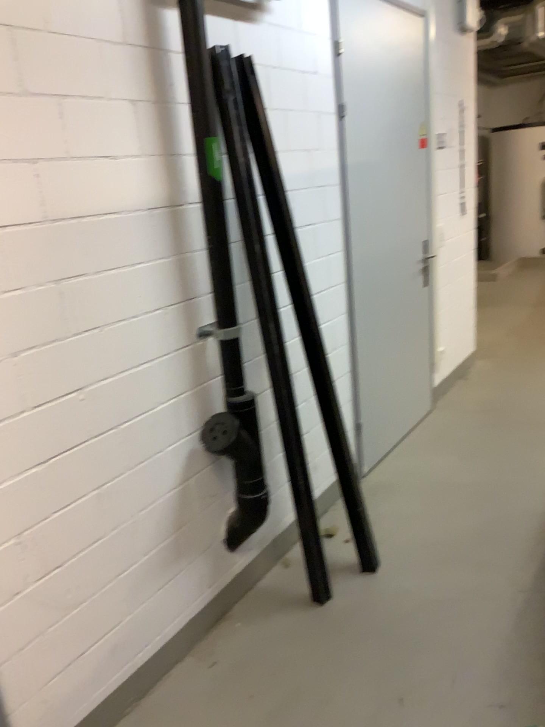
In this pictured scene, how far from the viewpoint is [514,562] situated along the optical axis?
2.37 m

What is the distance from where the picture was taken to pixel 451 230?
3.99 metres

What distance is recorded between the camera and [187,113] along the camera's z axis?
1.89m

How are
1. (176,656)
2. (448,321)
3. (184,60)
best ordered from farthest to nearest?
(448,321)
(176,656)
(184,60)

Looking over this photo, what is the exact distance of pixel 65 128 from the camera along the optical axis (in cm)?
153

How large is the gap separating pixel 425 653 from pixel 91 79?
1994 mm

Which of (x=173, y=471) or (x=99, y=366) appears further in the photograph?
(x=173, y=471)

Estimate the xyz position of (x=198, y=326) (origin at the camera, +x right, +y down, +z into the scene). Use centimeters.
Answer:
(-24, -10, 200)

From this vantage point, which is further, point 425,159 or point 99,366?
point 425,159

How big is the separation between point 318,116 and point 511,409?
7.52 feet

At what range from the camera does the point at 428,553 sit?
8.18 ft

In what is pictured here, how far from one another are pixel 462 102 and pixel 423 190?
0.89m

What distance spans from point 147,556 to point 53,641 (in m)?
0.36

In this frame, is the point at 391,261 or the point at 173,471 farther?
the point at 391,261

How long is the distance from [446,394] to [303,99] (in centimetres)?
240

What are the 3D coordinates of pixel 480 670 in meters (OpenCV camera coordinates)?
(0.65, 0.98, 1.90)

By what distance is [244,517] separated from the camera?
2.25m

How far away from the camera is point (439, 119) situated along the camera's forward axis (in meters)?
3.71

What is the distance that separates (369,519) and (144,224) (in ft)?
5.65

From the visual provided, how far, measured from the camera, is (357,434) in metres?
3.06

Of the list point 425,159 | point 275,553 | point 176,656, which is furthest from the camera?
point 425,159

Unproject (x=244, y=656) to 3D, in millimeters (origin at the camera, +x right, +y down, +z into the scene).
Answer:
(-92, 1020, 2062)

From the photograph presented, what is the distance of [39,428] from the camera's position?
60.6 inches
